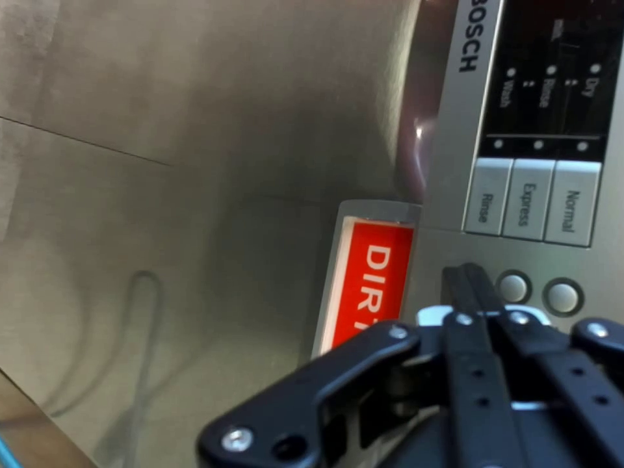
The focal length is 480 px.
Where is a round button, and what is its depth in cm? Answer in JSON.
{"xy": [563, 296], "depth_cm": 16.8}
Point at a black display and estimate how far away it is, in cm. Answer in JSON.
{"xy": [561, 34], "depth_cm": 18.4}
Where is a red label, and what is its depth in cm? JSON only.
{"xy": [381, 241], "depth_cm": 22.8}
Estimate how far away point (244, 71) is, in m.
0.355
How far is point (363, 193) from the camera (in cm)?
25.2
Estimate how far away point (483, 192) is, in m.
0.190
